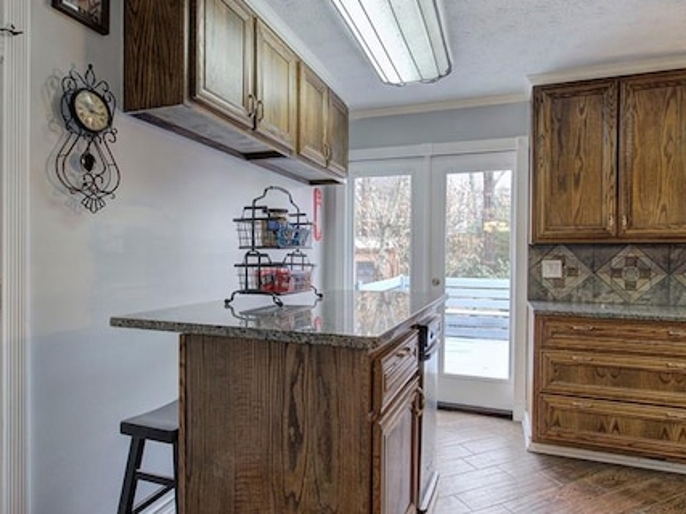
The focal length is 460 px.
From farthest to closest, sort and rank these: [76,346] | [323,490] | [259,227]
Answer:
[259,227] > [76,346] > [323,490]

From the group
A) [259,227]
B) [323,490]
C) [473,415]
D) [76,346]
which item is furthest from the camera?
[473,415]

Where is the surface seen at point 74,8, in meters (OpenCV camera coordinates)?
(-0.95, -0.88, 1.66)

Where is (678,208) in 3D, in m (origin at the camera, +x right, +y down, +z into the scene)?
(2.07, -0.30, 2.88)

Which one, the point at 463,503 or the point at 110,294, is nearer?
the point at 110,294

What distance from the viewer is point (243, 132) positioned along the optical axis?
7.15ft

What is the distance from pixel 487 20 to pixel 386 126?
1.55 metres

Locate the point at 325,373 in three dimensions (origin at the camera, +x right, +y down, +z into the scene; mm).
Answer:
(-52, 348, 1379)

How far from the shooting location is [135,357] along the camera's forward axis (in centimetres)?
199

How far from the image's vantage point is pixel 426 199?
382 centimetres

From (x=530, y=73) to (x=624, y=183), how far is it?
95 centimetres

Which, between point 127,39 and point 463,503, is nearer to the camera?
point 127,39

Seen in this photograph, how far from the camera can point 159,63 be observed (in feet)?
5.93

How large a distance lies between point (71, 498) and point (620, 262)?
3.43 meters

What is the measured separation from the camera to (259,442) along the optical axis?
1.45m

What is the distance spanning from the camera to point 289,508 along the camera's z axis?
1.43 meters

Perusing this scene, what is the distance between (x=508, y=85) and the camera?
11.2ft

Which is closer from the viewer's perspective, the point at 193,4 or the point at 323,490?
the point at 323,490

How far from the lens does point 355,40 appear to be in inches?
98.4

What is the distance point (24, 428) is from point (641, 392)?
3026 millimetres

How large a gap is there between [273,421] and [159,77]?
53.2 inches

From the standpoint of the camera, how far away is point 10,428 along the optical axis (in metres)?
1.45

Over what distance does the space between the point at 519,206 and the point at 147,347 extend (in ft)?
9.18
